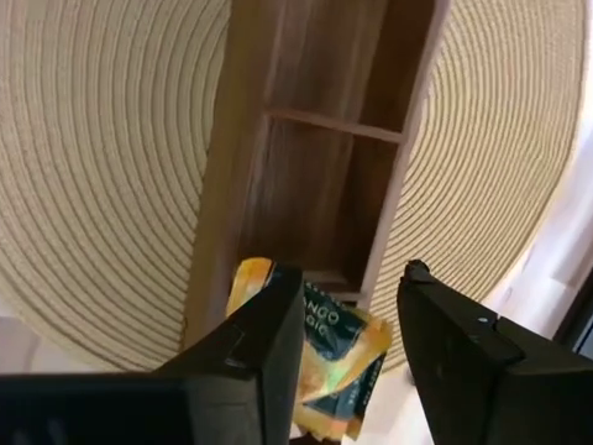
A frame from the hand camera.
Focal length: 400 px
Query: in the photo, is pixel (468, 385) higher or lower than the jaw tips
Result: In the photo, pixel (468, 385) appears lower than the jaw tips.
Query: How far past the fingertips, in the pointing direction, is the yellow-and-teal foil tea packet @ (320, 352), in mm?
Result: I'd say 35mm.
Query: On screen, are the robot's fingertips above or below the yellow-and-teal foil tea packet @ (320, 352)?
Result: The robot's fingertips appear above the yellow-and-teal foil tea packet @ (320, 352) in the photo.
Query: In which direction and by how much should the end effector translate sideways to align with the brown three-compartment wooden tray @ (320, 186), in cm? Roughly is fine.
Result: It comes to 1cm left.
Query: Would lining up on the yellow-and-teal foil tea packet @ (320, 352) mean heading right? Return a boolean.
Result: False
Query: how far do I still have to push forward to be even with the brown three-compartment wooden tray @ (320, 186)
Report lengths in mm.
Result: Roughly 113mm ahead of the tips.
